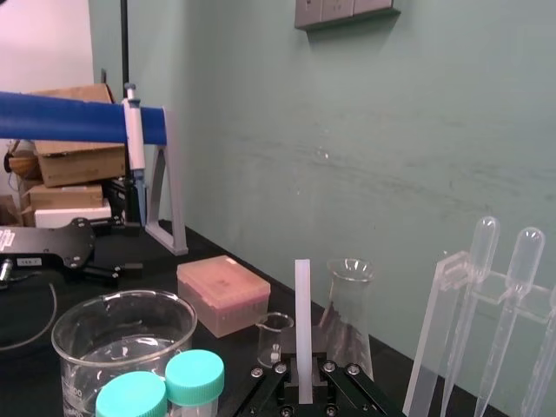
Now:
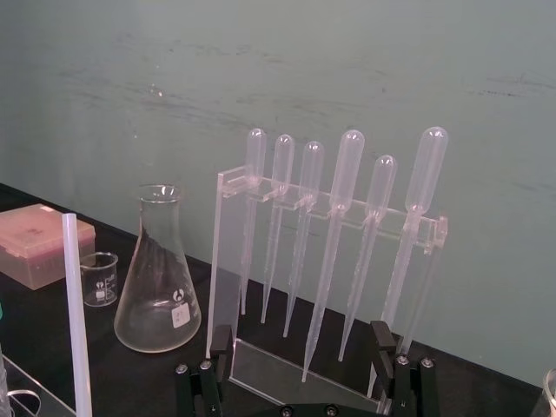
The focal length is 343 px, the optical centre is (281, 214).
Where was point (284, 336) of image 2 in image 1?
out of view
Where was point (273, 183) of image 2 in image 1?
[508, 281]
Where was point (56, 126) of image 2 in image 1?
[232, 181]
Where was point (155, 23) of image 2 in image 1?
[329, 93]
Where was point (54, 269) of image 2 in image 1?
[234, 321]
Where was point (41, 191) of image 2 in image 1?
[212, 234]
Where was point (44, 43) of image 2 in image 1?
[234, 114]
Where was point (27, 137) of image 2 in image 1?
[208, 189]
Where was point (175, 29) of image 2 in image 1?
[347, 97]
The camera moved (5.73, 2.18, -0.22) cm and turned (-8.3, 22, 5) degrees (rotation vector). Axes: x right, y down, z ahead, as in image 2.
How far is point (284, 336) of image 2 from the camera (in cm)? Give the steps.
In image 1: out of view, so can't triangulate
Depth by eye ≈ 37.1 cm
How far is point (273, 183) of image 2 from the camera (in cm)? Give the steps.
In image 1: (508, 281)
Lens distortion: small
With the camera's turn undone = (508, 281) rotated by (8.3, -22, -5) degrees = (351, 212)
Disparity in x = 351 - 273 = 78 px
Pixels from centre = 351 - 281 = 70 px
Depth = (focal length · move right - pixels from centre · move ahead) / disparity = (343 · 5.73 - 70 · (-0.22)) / 78 = (1965.39 - (-15.4)) / 78 = 1980.79 / 78 = 25.4 cm
